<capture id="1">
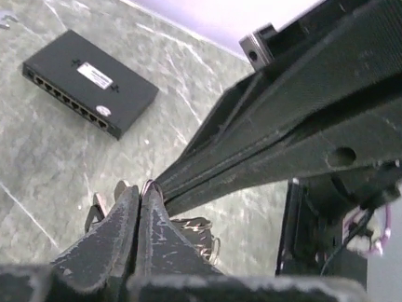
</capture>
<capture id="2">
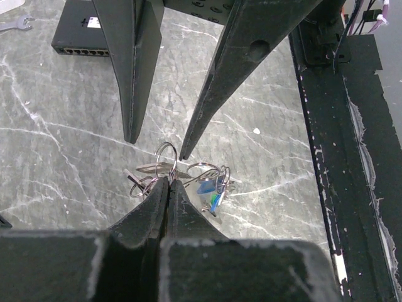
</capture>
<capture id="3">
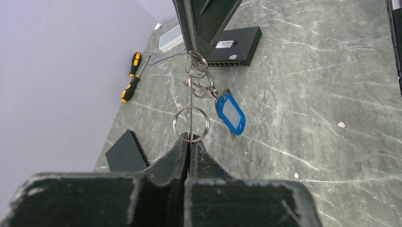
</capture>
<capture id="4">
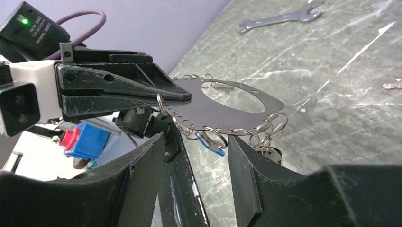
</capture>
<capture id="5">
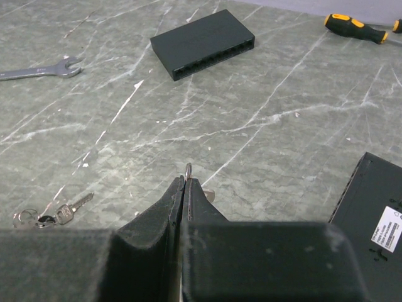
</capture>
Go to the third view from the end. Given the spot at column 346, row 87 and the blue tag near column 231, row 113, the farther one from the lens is the spot at column 346, row 87.
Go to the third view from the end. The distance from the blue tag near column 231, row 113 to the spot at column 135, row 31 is 73 centimeters.
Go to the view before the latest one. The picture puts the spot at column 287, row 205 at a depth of 5 centimeters.
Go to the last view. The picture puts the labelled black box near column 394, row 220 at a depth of 29 centimeters.
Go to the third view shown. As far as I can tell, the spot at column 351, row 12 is 40 centimeters from the camera.
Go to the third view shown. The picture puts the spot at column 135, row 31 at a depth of 78 centimeters.
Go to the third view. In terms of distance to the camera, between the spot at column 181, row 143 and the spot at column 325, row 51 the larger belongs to the spot at column 325, row 51.
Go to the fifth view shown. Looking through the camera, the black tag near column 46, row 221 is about 35 centimeters away.
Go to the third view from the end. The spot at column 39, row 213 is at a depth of 3 centimeters.
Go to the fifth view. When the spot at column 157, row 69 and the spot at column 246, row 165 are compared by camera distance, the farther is the spot at column 157, row 69.
